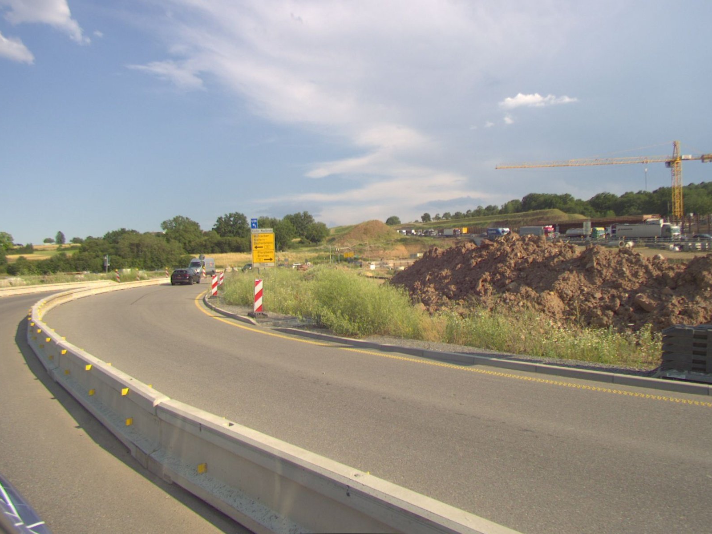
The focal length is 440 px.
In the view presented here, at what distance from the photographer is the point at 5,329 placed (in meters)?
11.8

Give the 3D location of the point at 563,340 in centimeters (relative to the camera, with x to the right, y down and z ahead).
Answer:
(418, 144, 902)

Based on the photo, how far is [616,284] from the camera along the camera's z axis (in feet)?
39.2

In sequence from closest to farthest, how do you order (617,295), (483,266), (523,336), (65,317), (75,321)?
(523,336) < (617,295) < (75,321) < (65,317) < (483,266)

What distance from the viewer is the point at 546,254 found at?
1521 centimetres

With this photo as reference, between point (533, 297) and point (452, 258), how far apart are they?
930 centimetres

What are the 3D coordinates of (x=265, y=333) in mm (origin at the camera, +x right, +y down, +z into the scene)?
(-2306, 1630, 11301)

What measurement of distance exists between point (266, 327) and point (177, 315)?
197 inches

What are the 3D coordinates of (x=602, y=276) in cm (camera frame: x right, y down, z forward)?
(688, 26, 1244)

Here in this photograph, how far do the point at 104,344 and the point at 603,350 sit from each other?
9.88 meters

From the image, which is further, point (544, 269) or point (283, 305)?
point (283, 305)

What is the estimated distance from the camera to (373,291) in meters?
10.2

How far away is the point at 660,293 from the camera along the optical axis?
1087 centimetres

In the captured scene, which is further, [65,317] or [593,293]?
[65,317]

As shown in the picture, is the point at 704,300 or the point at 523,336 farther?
the point at 704,300

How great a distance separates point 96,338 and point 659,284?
45.6 ft

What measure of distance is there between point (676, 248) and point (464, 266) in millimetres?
79022

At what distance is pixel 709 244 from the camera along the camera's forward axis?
72368mm

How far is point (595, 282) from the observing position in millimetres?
12449

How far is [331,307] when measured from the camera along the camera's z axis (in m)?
11.9

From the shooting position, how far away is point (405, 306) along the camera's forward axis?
10487 millimetres

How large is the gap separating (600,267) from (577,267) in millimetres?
706

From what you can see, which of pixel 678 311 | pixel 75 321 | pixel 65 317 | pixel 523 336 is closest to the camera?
pixel 523 336
